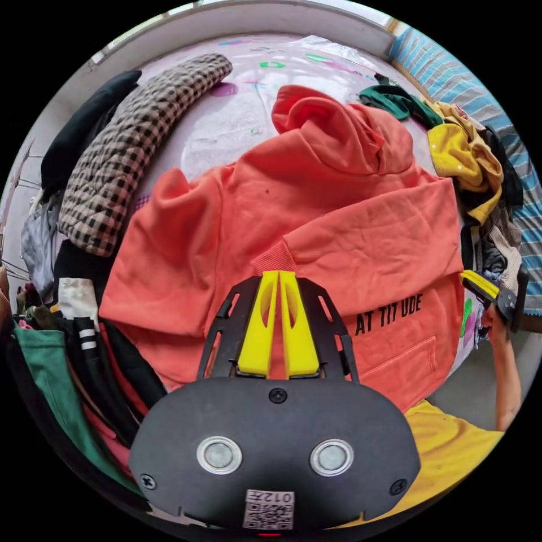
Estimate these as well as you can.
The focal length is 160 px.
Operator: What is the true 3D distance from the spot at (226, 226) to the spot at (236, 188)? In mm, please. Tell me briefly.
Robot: I'd say 75 mm.
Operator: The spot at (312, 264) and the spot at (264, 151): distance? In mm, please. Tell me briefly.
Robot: Estimated: 219 mm.
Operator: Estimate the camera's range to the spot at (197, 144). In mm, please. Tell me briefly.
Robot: That's 283 mm.
